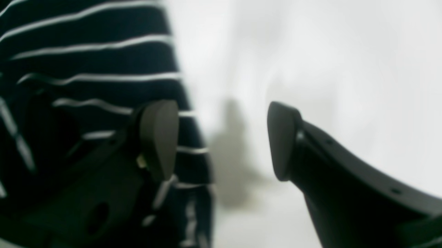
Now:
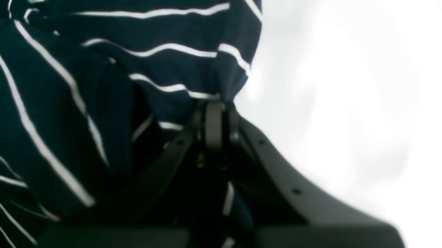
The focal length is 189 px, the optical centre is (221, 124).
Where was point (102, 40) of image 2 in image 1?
[34, 73]
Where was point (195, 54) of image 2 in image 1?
[119, 81]
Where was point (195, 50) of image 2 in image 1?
[119, 77]
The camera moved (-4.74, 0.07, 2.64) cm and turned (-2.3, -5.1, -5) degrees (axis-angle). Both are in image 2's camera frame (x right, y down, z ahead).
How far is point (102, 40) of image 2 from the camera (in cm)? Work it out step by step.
Same point in image 1: (34, 73)
Lens distortion: small
Without the rotation = (34, 73) rotated by (2.3, 5.1, 5) degrees = (68, 55)
Parallax in x = 68 - 102 = -34 px
Pixels from centre = 68 - 221 = -153 px
Depth = (focal length * move right - pixels from centre * move ahead) / parallax = (189 * (-4.74) - (-153) * 2.64) / (-34) = (-895.86 - (-403.92)) / (-34) = -491.94 / (-34) = 14.5 cm
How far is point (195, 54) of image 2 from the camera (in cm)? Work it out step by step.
Same point in image 1: (119, 81)
Lens distortion: small
Without the rotation = (119, 81) rotated by (2.3, 5.1, 5) degrees = (143, 67)
Parallax in x = 143 - 195 = -52 px
Pixels from centre = 143 - 221 = -78 px
Depth = (focal length * move right - pixels from centre * move ahead) / parallax = (189 * (-4.74) - (-78) * 2.64) / (-52) = (-895.86 - (-205.92)) / (-52) = -689.94 / (-52) = 13.3 cm
